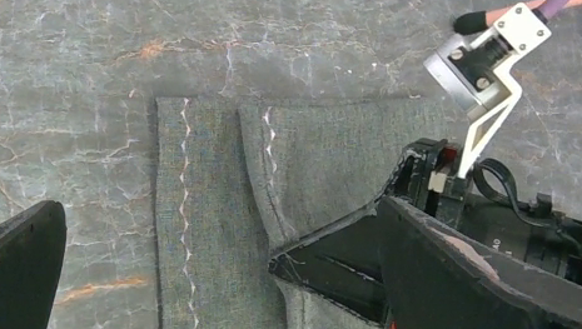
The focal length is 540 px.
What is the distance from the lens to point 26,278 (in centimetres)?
11.5

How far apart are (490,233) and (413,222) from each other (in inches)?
6.21

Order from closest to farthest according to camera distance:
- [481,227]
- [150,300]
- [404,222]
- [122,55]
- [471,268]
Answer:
[471,268], [404,222], [481,227], [150,300], [122,55]

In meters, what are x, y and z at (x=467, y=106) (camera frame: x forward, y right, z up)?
(0.274, 0.085, 0.028)

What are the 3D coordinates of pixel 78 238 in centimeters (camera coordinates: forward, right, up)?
(34.6, -14.1, -4.9)

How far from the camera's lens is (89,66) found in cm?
37.1

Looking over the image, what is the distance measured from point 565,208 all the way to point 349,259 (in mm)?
304

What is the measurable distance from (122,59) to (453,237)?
1.052 ft

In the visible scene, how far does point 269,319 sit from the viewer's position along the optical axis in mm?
390

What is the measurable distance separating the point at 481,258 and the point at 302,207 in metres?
0.313

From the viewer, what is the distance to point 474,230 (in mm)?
271

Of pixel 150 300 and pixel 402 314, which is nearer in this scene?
pixel 402 314

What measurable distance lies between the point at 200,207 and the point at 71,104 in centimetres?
11.6

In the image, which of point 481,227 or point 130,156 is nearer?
point 481,227

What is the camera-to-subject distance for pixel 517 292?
0.089 meters

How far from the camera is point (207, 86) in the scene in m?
0.406

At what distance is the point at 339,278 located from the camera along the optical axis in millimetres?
320

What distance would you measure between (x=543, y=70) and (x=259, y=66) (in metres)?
0.301

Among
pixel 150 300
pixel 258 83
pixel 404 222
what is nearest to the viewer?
pixel 404 222

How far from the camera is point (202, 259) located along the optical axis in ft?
1.240

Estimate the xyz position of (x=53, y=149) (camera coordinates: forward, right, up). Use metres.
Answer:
(0.349, -0.161, 0.010)

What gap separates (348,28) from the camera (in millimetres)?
472
